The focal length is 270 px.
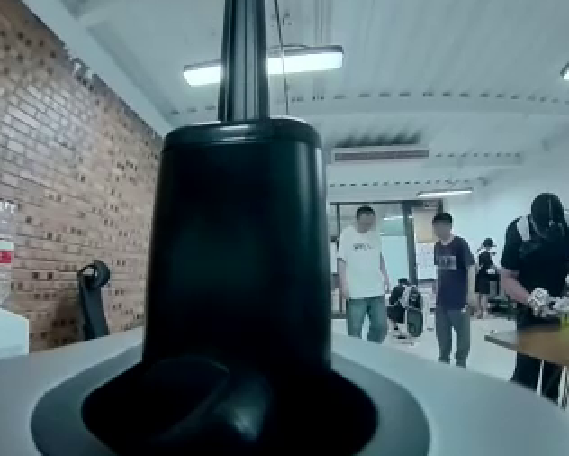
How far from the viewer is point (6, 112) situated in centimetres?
80.0

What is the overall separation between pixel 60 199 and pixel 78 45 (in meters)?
1.02

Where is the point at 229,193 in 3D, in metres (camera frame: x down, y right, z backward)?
(-0.008, -0.014, -0.065)

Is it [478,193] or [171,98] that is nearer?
[171,98]

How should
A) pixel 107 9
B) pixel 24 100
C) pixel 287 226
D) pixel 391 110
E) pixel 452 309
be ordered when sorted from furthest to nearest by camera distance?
pixel 391 110 > pixel 452 309 > pixel 107 9 > pixel 24 100 > pixel 287 226

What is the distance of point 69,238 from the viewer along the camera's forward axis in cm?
130.5

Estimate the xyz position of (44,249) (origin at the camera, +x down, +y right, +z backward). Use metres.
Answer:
(0.152, -1.280, -1.120)

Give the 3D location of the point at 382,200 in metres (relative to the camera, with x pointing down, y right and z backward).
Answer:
(-0.471, 1.807, -4.920)

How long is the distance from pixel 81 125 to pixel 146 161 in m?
0.80

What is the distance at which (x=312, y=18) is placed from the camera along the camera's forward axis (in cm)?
162.2

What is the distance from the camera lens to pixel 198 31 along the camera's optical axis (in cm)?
159.8

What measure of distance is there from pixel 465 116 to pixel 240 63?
3429mm

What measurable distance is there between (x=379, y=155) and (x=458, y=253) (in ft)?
5.53

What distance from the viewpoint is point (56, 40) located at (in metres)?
1.00

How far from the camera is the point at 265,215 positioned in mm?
65

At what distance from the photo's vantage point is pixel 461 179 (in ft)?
15.48

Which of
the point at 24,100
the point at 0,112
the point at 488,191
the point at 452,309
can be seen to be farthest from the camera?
the point at 488,191

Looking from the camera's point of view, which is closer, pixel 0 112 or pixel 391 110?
pixel 0 112

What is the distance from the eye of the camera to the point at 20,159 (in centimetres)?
92.7

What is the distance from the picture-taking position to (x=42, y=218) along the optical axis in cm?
109.9

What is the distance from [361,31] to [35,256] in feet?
8.61

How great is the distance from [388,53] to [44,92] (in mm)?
2526

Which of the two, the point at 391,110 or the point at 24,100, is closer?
the point at 24,100
